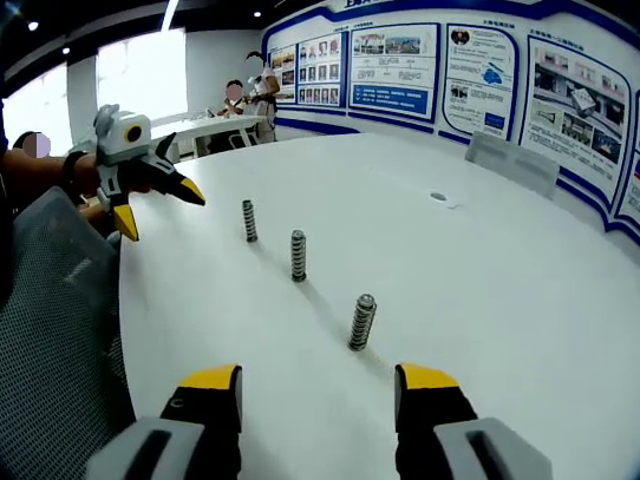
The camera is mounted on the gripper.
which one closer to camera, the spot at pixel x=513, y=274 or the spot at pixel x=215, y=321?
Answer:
The spot at pixel x=215, y=321 is nearer the lens.
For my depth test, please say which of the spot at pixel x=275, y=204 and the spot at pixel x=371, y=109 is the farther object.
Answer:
The spot at pixel x=371, y=109 is deeper.
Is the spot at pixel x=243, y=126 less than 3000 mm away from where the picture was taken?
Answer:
yes
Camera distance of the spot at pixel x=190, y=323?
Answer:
It's roughly 212 mm from the lens.
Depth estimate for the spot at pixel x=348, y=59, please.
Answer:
2401 mm from the camera.
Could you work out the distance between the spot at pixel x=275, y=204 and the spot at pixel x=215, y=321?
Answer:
260 mm or so.
